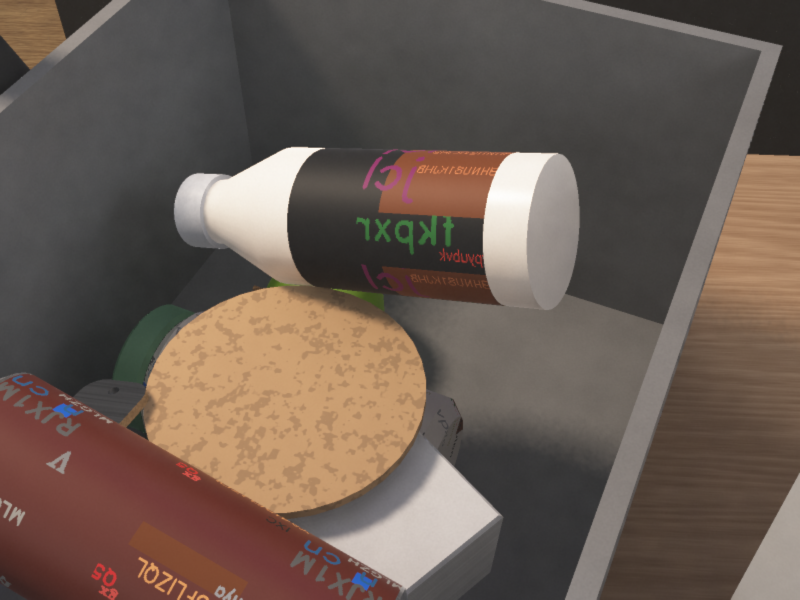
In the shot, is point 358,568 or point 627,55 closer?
point 358,568

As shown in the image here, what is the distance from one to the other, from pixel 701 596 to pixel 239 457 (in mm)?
213

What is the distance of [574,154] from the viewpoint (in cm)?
46.2

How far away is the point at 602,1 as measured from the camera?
85.5 centimetres

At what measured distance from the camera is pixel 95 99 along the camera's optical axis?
41.3 cm

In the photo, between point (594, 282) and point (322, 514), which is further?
point (594, 282)

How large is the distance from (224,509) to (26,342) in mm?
192

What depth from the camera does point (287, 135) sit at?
533mm

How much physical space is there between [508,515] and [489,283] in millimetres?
151

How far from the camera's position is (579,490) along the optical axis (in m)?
0.449

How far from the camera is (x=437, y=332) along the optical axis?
51.1 cm

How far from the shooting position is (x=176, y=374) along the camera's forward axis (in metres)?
0.351

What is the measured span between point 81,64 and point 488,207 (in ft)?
0.608

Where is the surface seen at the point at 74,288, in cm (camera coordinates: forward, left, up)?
(44.0, 14.4, 0.5)

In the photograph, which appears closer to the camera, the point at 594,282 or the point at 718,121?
the point at 718,121

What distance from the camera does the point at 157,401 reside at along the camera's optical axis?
0.343 metres

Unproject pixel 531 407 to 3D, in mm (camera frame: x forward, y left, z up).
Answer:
(479, -63, -52)
